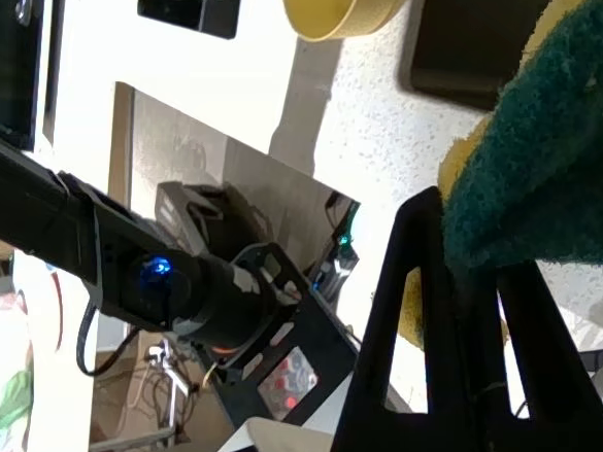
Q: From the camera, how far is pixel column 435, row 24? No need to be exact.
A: 537mm or so.
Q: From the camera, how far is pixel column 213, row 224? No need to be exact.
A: 2306mm or so.
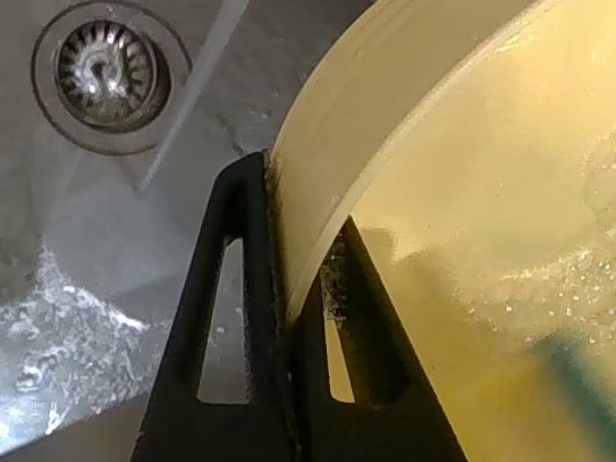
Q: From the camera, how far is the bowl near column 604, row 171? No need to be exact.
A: 166mm or so.
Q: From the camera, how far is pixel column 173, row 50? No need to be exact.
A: 535mm or so.
